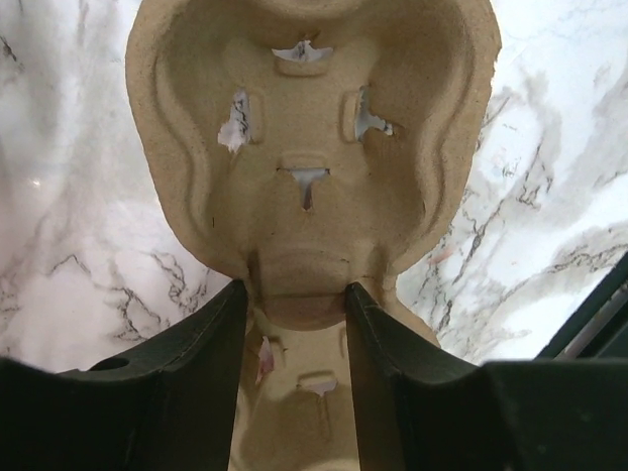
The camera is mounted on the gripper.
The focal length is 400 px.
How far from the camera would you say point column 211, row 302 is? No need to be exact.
12 centimetres
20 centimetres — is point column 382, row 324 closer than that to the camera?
Yes
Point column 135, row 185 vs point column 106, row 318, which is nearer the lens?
Point column 135, row 185
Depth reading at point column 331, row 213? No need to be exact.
16 centimetres
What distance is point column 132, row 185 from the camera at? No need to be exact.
17 centimetres
